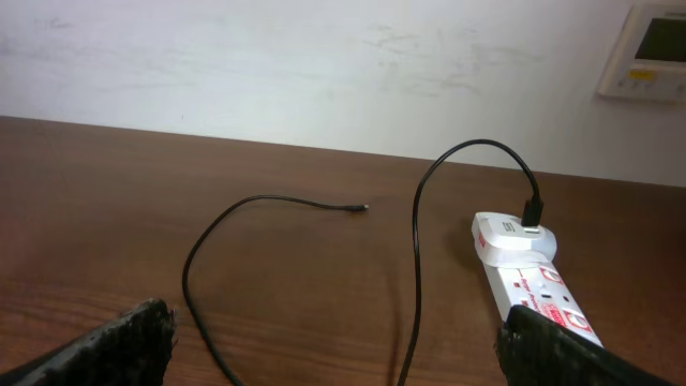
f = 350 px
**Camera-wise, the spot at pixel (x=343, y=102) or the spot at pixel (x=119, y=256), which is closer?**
spot at pixel (x=119, y=256)

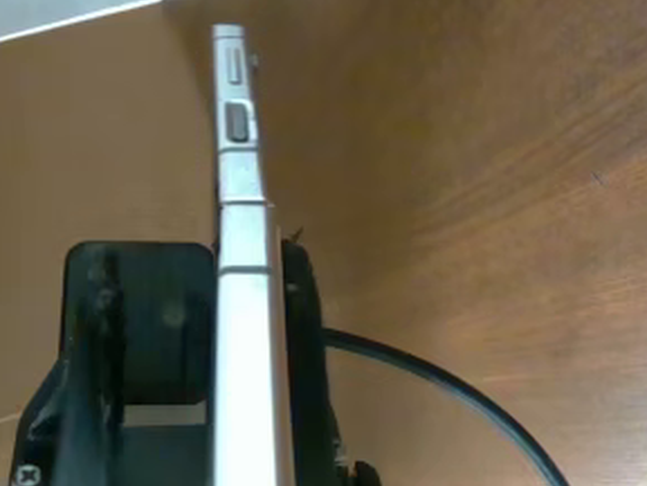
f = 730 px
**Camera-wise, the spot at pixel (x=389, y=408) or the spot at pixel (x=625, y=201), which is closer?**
spot at pixel (x=625, y=201)

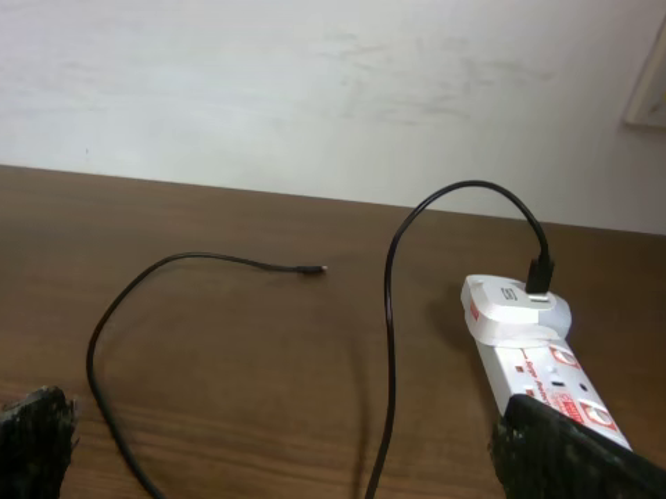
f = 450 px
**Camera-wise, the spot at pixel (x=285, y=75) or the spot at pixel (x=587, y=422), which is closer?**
spot at pixel (x=587, y=422)

